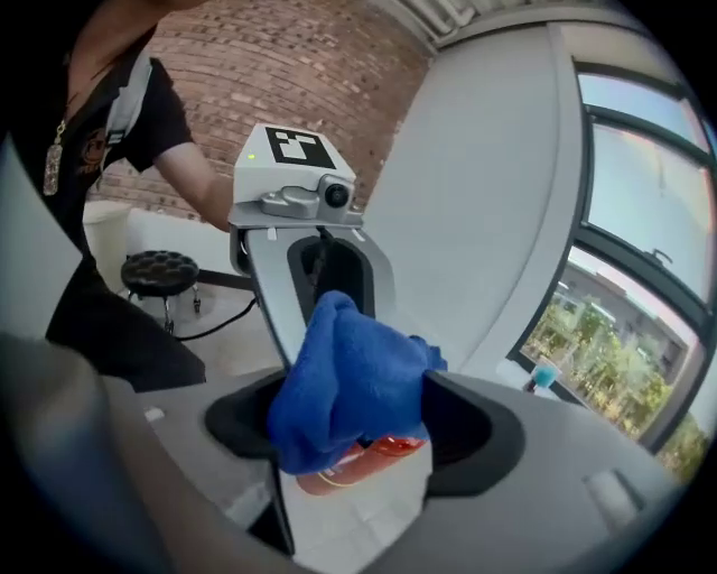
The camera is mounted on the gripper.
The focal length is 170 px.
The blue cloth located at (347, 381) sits 7 centimeters from the camera.
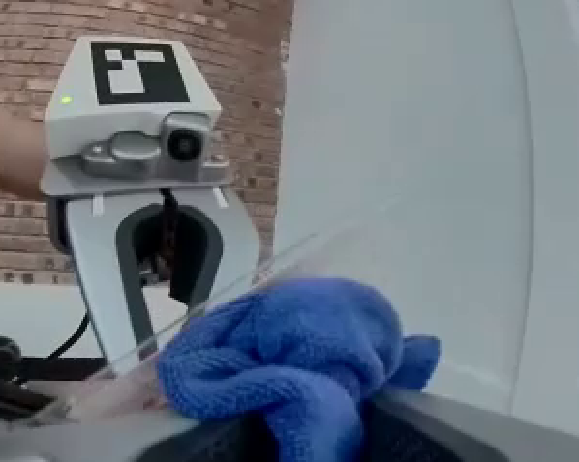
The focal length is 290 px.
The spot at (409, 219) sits 58 centimeters from the camera.
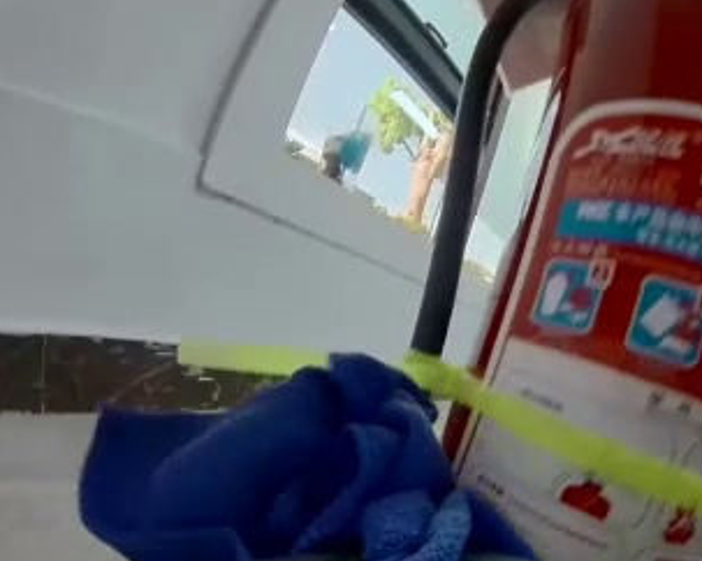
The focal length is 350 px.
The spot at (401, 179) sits 126 centimeters from the camera.
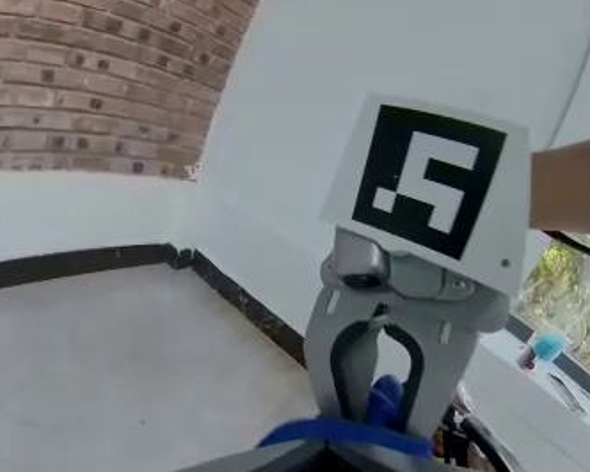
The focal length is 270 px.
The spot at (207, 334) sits 78 centimeters from the camera.
